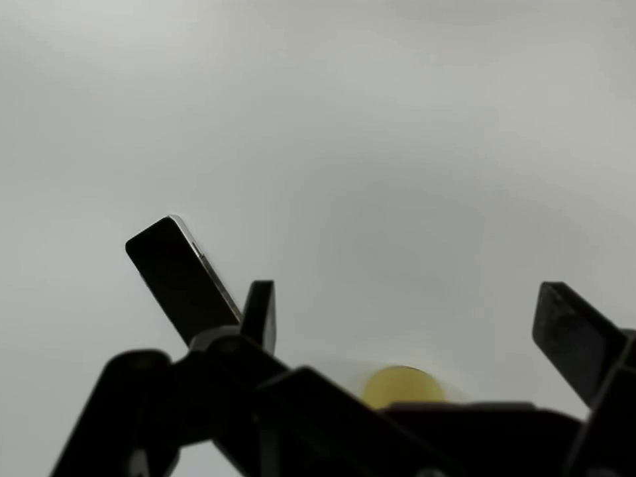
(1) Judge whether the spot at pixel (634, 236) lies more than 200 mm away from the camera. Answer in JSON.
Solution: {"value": true}
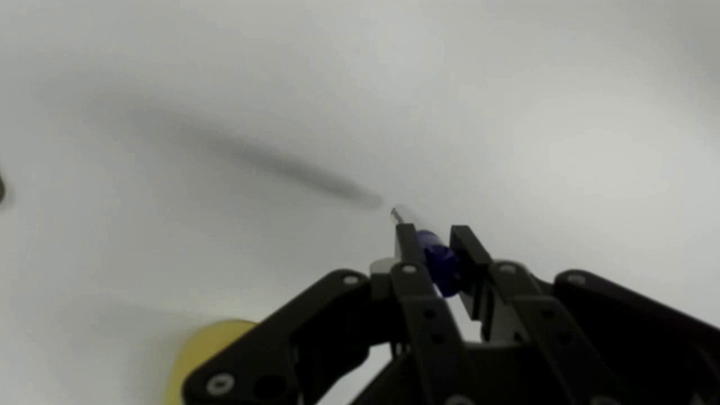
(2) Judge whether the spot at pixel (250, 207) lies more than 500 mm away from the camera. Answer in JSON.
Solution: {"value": false}
